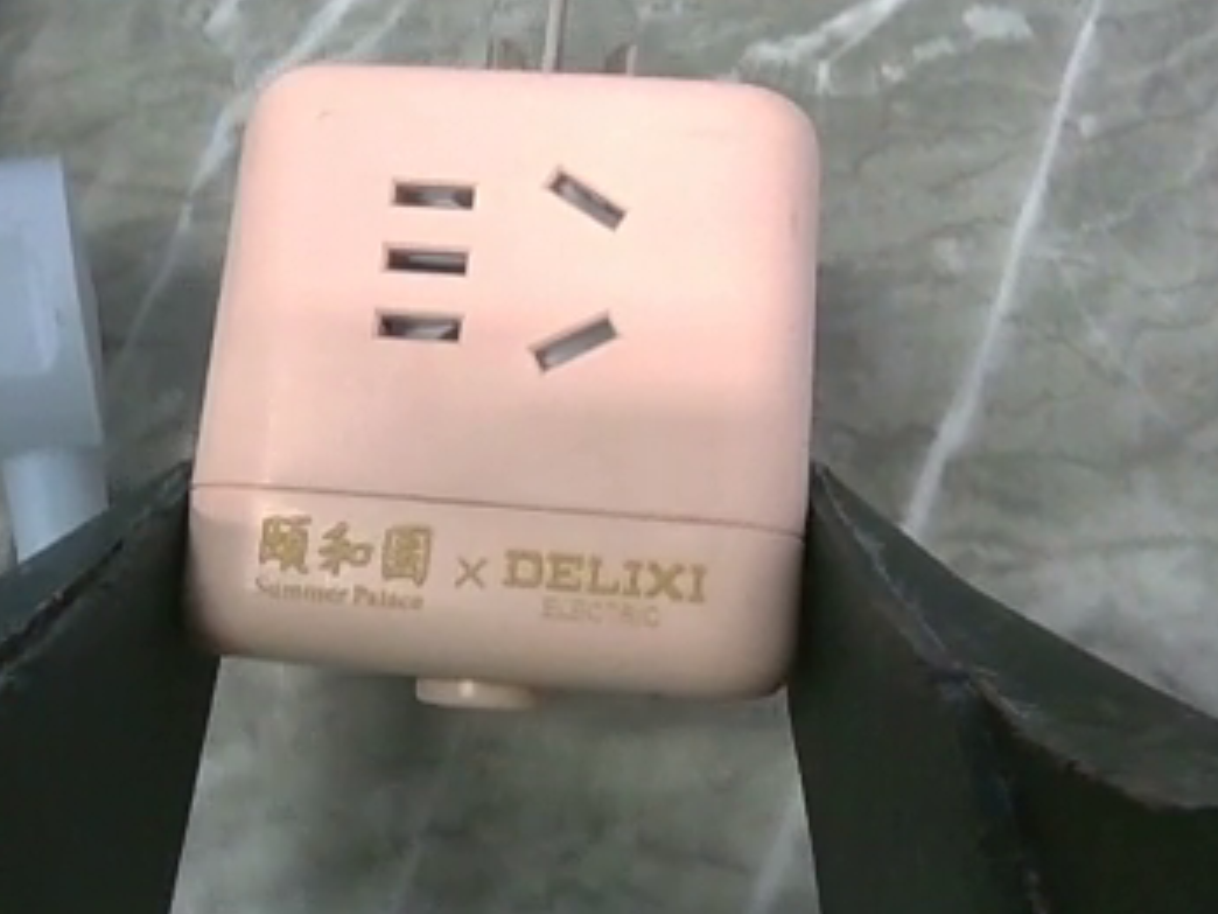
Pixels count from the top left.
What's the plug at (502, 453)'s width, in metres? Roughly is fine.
About 0.05 m across.
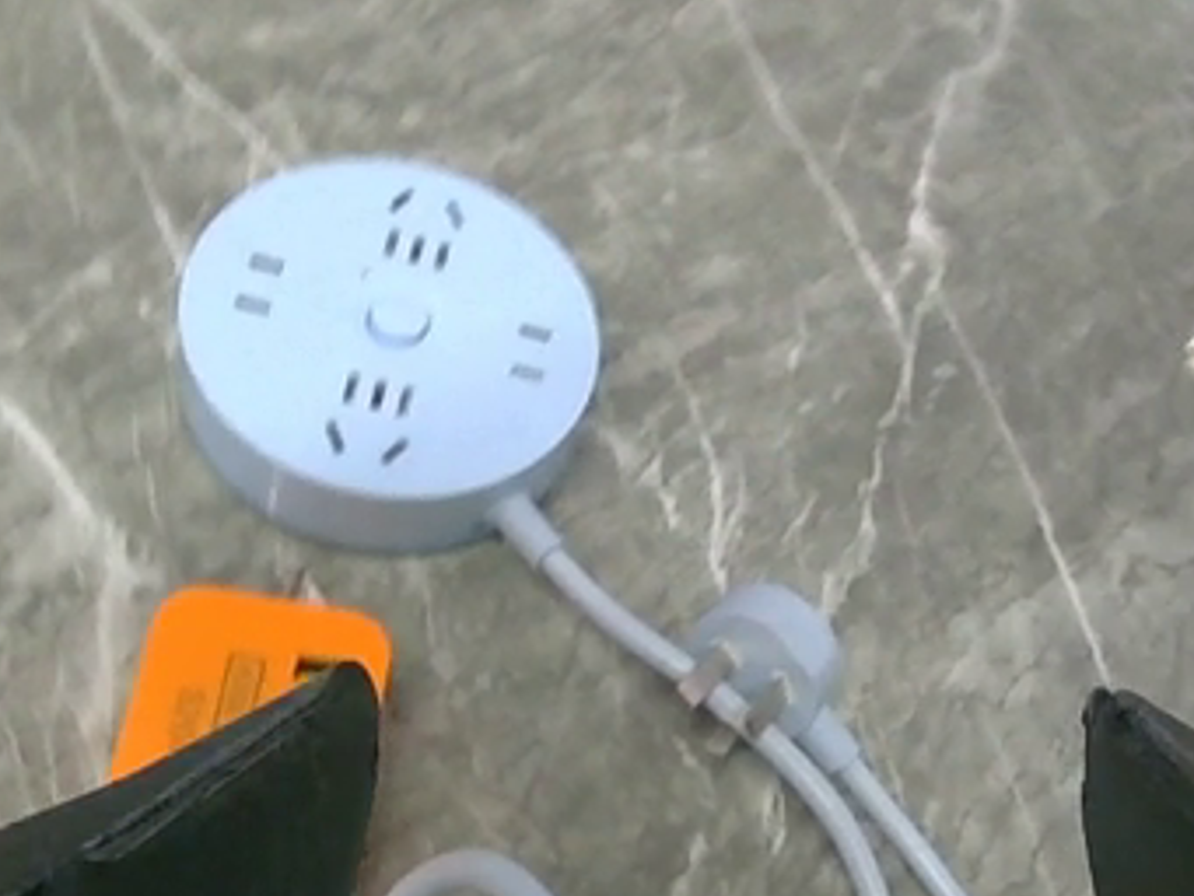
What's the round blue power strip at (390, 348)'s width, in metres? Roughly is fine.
About 0.10 m across.
